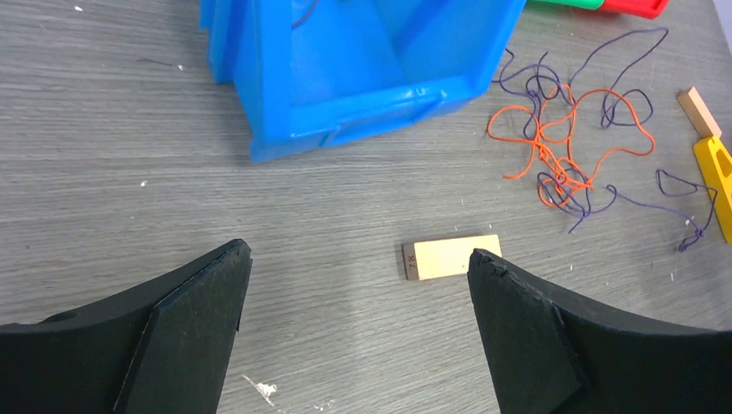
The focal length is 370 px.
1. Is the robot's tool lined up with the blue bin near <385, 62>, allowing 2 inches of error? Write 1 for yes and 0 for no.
1
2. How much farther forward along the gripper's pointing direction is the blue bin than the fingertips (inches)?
7.1
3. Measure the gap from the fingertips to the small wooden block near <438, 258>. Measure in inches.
4.5
